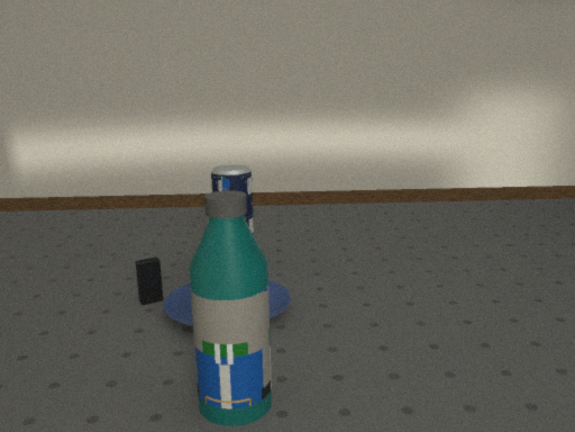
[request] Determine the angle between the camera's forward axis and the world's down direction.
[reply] 75 degrees.
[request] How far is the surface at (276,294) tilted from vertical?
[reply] 65 degrees.
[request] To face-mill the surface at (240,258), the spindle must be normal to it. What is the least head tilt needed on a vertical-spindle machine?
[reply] 64 degrees.
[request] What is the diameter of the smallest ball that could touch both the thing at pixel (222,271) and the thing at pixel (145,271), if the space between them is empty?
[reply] 19.7 centimeters.
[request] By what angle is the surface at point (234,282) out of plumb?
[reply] 1 degree.
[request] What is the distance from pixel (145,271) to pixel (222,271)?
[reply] 26.3 centimeters.
